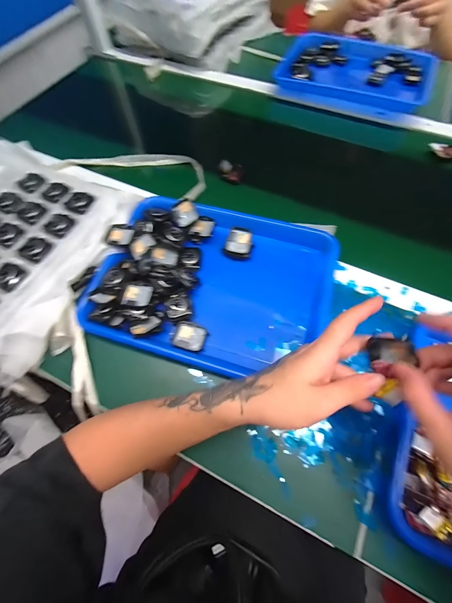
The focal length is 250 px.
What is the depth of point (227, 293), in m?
0.348
